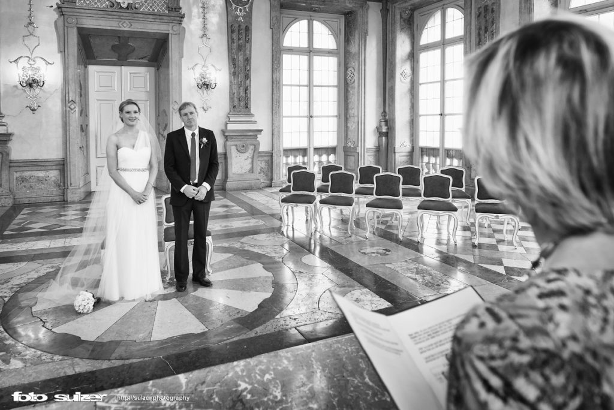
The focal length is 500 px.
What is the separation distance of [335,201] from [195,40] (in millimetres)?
5883

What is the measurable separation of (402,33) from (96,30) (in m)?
7.06

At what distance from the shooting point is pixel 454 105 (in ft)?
37.7

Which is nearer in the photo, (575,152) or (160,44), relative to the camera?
(575,152)

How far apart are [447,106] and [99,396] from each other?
35.7 ft

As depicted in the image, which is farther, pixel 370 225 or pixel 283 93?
pixel 283 93

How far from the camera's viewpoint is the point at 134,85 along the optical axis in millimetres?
11367

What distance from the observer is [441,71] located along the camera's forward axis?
38.5ft

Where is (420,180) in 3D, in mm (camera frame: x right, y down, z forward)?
(1774, -389, 7781)

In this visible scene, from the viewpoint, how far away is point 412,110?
12688 millimetres

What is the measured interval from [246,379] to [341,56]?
38.7ft

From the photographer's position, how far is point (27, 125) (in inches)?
374

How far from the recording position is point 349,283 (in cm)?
461

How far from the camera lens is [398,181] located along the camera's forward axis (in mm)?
6762

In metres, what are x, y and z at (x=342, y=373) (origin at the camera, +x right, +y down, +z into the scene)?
(0.12, 0.59, 1.75)

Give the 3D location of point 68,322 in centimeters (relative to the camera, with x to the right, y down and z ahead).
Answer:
(-175, 86, 365)

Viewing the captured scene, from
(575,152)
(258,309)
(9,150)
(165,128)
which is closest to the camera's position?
(575,152)

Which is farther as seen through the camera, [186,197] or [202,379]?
[186,197]

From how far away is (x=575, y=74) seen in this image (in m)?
0.58

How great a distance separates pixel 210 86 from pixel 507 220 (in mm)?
6877

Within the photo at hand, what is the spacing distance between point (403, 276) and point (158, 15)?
8056 millimetres

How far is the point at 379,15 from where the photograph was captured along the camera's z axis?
41.4 feet

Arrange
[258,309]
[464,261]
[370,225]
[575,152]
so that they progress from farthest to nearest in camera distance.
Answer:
[370,225] > [464,261] > [258,309] > [575,152]
